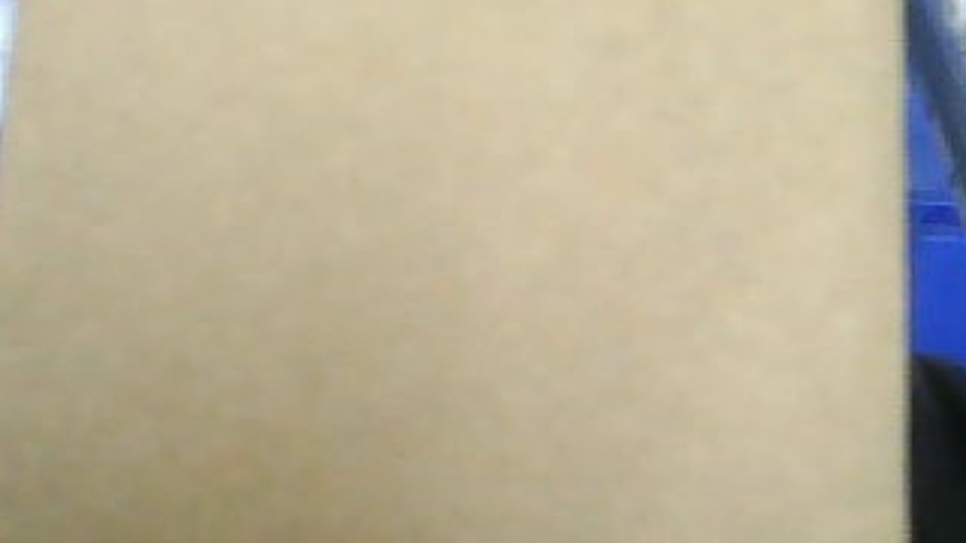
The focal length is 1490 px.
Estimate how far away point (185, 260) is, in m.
0.084
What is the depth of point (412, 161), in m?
0.084
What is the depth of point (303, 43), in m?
0.085
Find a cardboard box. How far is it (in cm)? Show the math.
Position in the image: (469, 107)
Edge pixels: (10, 105), (901, 105)
Size in the image = 901 - 10 = 891 px
Actual size ≈ 5.0 cm
Distance = focal length * actual size / size in the image = 1490 * 5.0 / 891 = 8.4 cm
